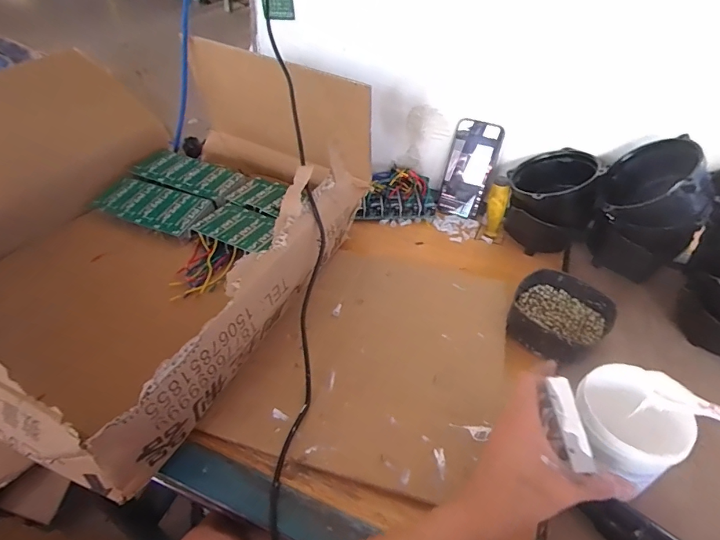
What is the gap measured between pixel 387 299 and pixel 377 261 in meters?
0.085

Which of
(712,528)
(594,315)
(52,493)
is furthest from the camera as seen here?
(52,493)

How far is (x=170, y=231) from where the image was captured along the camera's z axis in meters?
0.599

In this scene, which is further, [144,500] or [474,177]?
[144,500]

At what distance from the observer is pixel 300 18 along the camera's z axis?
765 mm

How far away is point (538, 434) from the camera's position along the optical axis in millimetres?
369

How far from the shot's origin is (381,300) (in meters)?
0.610

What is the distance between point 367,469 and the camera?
43.8 cm

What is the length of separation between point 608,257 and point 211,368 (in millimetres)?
581

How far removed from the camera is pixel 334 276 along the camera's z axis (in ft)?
2.114

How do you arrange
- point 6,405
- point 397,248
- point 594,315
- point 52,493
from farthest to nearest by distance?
point 52,493 → point 397,248 → point 594,315 → point 6,405

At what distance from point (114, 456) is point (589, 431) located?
41.9 centimetres

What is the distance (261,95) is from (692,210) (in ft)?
2.404

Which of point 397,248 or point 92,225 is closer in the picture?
point 92,225

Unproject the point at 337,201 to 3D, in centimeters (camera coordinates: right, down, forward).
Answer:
(-3.1, -9.4, 59.2)

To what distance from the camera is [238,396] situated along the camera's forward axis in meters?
0.489

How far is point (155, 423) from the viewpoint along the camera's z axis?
0.381 meters

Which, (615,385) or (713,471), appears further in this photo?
(713,471)

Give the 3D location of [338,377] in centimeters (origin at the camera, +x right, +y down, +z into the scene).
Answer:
(-2.6, 12.9, 51.6)

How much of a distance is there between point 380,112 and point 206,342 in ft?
1.886

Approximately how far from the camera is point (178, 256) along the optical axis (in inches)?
24.02

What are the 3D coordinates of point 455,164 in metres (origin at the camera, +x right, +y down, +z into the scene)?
(0.170, -0.187, 0.764)

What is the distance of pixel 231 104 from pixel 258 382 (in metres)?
0.558
